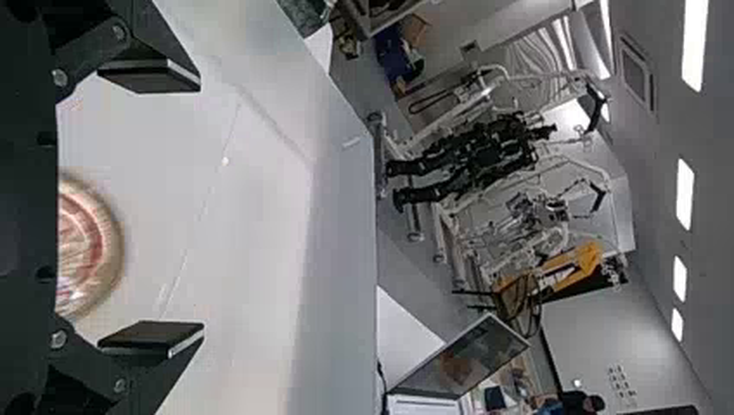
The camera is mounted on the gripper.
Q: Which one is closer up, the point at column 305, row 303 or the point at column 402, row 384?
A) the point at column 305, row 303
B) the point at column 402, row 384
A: A) the point at column 305, row 303
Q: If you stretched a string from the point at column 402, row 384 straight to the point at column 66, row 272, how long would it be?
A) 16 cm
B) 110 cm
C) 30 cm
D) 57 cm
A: D) 57 cm
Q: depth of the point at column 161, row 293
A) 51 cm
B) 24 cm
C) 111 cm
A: B) 24 cm
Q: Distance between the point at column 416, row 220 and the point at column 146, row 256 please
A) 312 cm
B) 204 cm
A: A) 312 cm
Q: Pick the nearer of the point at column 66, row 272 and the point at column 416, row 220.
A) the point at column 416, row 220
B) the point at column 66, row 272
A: B) the point at column 66, row 272
